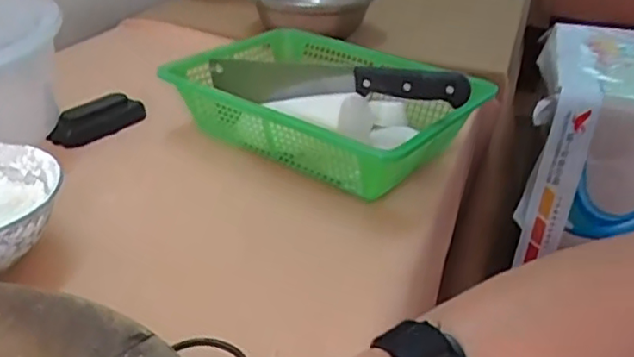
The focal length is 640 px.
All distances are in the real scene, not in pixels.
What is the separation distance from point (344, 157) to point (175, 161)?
0.186 metres

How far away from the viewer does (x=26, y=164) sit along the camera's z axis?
0.531 meters

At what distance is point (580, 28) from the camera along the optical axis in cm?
91.9

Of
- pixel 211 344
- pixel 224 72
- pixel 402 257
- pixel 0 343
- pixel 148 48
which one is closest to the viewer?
pixel 0 343

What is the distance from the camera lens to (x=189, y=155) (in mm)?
668

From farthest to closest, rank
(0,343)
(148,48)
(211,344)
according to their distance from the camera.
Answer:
(148,48), (211,344), (0,343)

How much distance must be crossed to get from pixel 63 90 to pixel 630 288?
1074mm

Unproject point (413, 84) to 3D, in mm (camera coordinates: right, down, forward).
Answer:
(88, -85, 581)

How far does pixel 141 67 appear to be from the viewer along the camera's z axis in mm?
1084

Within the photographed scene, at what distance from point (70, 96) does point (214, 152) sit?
580mm

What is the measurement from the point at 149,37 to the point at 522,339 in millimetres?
912

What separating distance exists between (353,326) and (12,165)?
33.8 cm

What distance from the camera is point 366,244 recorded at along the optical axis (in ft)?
1.852

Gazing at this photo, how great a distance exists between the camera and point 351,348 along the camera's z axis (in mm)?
626

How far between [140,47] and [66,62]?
0.156m

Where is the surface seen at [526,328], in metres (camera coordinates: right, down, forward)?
(0.088, 0.063, 0.269)

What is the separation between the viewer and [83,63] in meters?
1.113

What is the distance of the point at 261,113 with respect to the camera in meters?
0.615

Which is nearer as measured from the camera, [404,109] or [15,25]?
[15,25]

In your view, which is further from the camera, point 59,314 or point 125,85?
point 125,85

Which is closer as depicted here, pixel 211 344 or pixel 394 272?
pixel 211 344

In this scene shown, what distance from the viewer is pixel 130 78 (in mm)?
1099

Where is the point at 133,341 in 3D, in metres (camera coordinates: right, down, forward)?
(-0.109, 0.097, 0.380)
